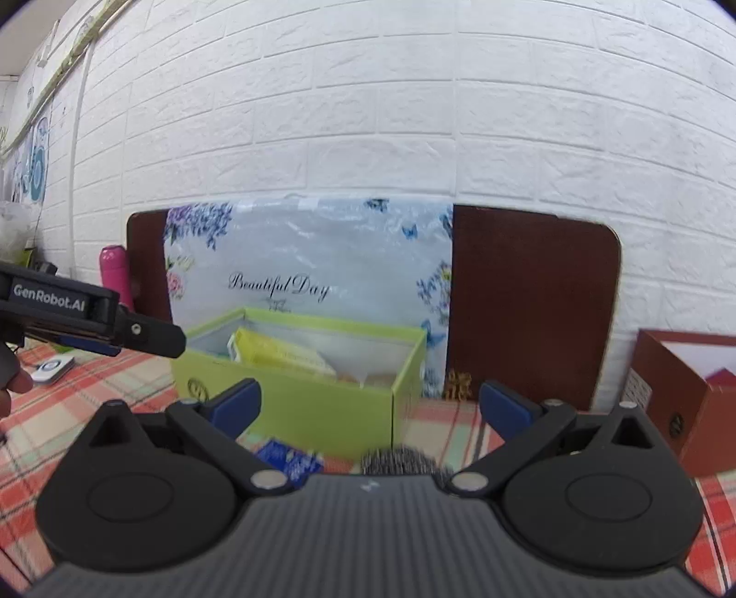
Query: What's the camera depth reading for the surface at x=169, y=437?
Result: 75 millimetres
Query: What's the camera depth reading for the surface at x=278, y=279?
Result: 469 millimetres
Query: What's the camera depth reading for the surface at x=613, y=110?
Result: 301 millimetres
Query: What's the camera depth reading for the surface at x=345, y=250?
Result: 430 millimetres
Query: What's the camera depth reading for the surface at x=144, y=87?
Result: 521 millimetres
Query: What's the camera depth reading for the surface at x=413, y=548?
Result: 40 millimetres
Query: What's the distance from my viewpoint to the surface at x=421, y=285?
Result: 408 millimetres
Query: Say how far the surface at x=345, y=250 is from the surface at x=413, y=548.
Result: 403 millimetres
